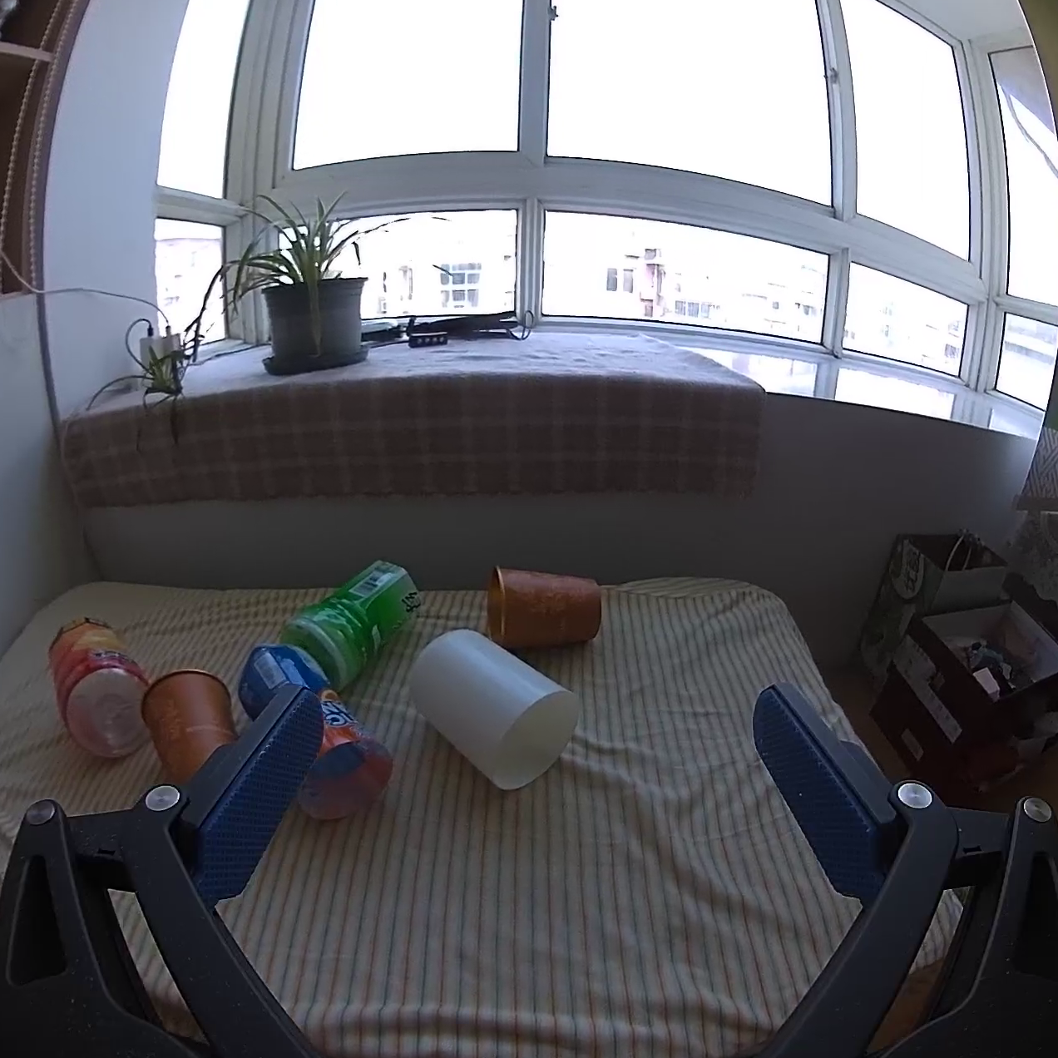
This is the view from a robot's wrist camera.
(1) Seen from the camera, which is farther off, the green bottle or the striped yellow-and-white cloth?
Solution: green bottle
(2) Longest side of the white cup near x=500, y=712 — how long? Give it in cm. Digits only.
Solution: 11.1
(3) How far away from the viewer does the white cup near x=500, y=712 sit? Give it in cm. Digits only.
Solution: 27.1
